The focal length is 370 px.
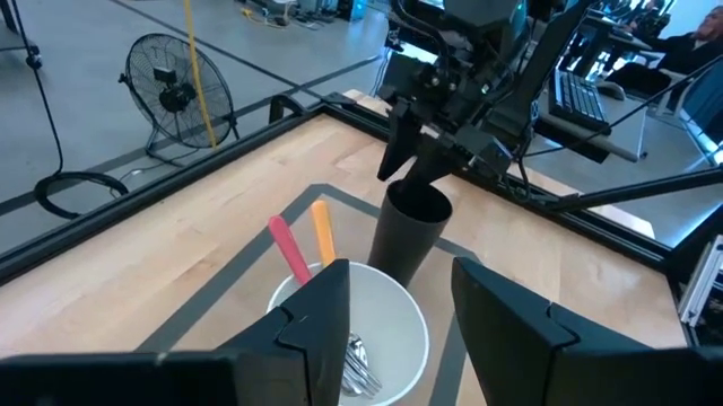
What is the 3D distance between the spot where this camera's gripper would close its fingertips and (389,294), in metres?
0.28

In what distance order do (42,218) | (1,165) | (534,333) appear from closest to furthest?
(534,333)
(42,218)
(1,165)

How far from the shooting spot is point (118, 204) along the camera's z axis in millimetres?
443

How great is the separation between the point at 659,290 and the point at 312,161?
625 millimetres

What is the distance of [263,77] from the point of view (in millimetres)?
3004

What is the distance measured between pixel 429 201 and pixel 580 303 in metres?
0.30

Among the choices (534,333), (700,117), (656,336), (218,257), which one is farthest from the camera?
(700,117)

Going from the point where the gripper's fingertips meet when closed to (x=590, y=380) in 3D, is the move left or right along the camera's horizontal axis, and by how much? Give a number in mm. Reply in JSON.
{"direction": "right", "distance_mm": 21}

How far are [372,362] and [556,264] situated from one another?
37.7cm

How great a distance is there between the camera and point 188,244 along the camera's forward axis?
44.4 centimetres

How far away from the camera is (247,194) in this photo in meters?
0.54

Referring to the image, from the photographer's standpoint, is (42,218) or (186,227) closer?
(186,227)

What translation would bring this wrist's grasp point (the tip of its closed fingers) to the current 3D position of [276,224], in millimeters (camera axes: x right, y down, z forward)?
(-95, -2, 245)

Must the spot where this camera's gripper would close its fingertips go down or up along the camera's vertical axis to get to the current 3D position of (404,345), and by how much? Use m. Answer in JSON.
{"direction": "down", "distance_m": 0.118}

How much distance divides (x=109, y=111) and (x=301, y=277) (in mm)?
2322

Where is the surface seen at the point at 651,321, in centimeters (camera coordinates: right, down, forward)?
(42.8, 17.2, 54.0)

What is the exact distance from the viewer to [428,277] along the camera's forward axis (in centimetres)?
49.8

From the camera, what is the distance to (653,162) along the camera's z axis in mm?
3461

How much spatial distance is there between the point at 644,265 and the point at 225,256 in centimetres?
70.3

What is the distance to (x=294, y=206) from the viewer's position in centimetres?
54.2

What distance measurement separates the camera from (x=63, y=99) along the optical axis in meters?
2.07

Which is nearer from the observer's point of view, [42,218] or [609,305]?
[609,305]

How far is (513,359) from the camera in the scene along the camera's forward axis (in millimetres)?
71

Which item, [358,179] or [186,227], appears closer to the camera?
[186,227]

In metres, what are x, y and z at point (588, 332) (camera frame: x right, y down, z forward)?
(0.039, 0.022, 0.063)

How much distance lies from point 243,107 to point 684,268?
2.48m

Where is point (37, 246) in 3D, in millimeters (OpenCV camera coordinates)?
(-340, 41, 377)
